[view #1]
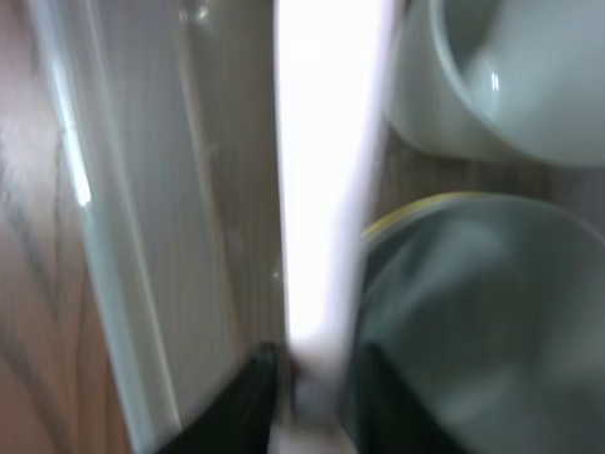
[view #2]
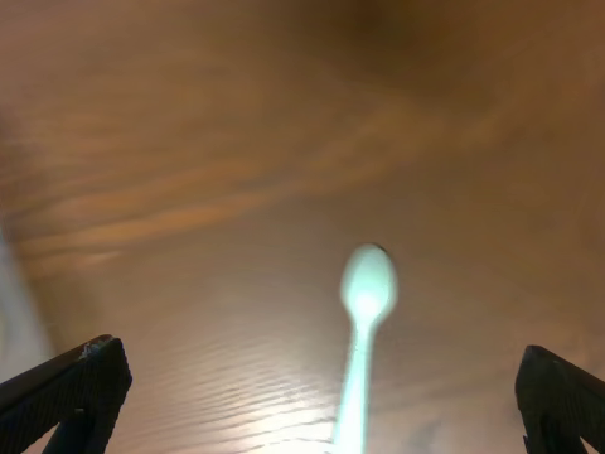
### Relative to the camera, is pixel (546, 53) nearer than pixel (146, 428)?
Yes

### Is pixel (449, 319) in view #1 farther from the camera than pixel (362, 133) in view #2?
No

